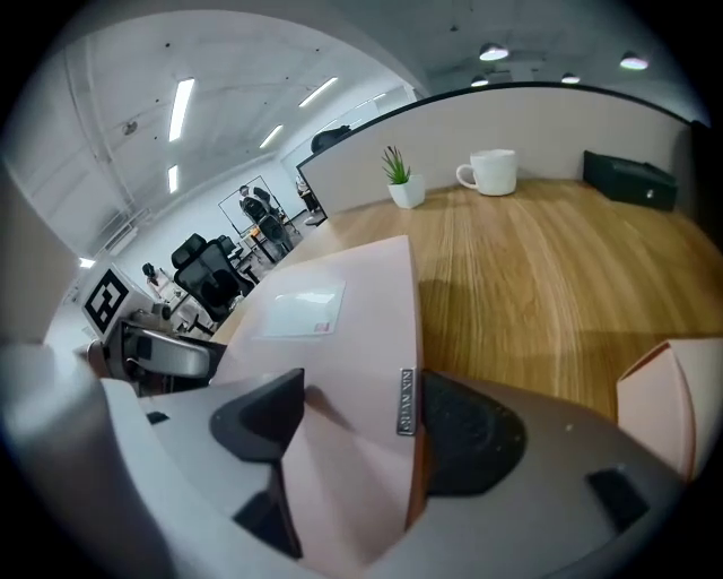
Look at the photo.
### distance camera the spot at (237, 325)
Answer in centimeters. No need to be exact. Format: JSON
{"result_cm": 32}

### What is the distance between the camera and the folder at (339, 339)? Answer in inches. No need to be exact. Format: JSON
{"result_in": 4}

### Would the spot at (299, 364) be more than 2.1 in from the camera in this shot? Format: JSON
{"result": true}

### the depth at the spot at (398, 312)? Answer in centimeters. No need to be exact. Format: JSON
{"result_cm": 11}

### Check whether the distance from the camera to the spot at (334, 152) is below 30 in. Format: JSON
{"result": true}

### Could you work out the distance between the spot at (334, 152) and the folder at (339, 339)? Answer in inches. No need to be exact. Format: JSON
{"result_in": 24}

